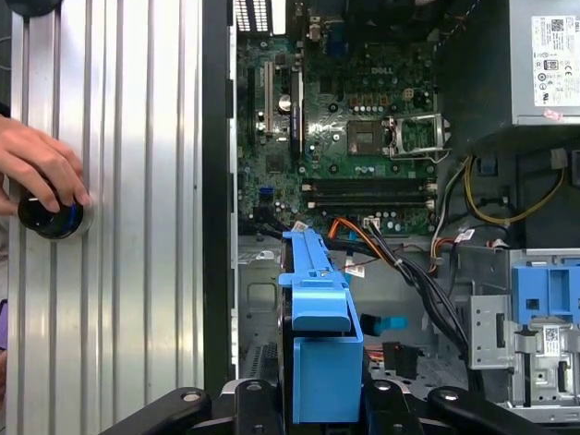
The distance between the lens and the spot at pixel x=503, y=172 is 456 millimeters.
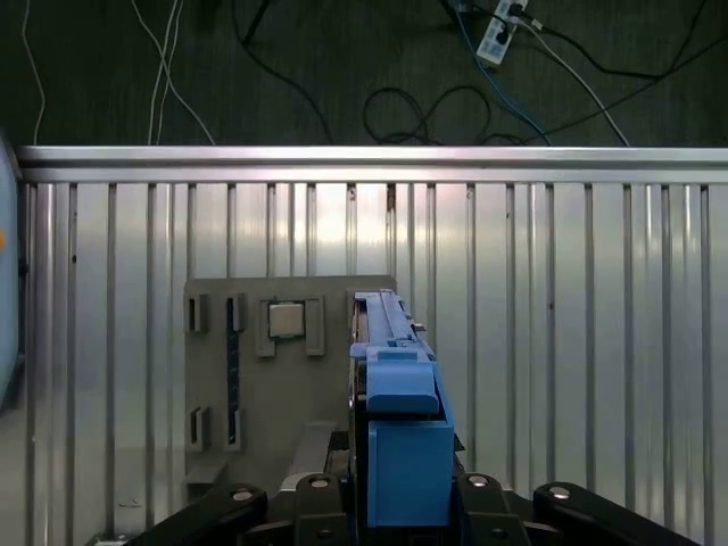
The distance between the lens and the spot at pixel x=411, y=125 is 1296 millimeters.
